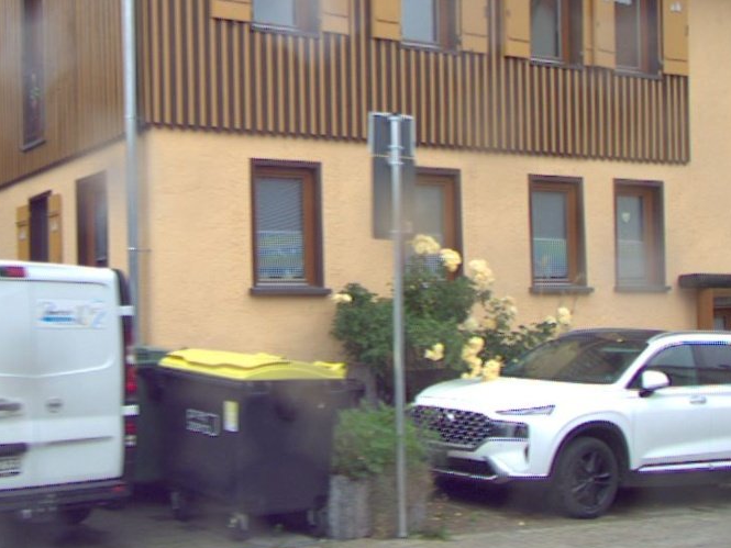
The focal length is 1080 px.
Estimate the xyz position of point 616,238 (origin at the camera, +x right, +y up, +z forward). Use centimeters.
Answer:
(323, 44, 1550)

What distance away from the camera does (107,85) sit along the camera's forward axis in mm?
11586

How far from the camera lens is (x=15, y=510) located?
6802 mm

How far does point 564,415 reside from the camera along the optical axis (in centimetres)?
1007

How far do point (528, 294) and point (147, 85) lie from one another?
564 centimetres

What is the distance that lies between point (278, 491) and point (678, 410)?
4514 millimetres

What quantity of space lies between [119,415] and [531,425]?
3999 millimetres

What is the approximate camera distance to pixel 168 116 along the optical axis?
11069mm

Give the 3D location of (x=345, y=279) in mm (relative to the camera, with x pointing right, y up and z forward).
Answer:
(-253, -58, 11961)

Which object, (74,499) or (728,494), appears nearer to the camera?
(74,499)

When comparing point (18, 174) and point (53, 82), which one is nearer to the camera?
point (53, 82)

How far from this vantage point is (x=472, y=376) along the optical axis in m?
11.0

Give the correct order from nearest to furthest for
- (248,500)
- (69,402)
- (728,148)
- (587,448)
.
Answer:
1. (69,402)
2. (248,500)
3. (587,448)
4. (728,148)

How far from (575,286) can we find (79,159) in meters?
6.49

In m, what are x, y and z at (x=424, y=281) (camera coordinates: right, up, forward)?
(0.57, -0.08, 11.83)

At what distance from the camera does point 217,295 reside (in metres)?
11.4

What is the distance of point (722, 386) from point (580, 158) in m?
4.24

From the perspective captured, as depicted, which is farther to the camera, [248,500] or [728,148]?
[728,148]

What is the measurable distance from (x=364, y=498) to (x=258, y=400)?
124 cm

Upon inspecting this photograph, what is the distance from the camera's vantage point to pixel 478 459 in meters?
10.1

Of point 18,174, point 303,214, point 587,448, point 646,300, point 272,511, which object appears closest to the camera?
point 272,511

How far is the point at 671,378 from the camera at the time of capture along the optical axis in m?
11.0

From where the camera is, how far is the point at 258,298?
38.5ft
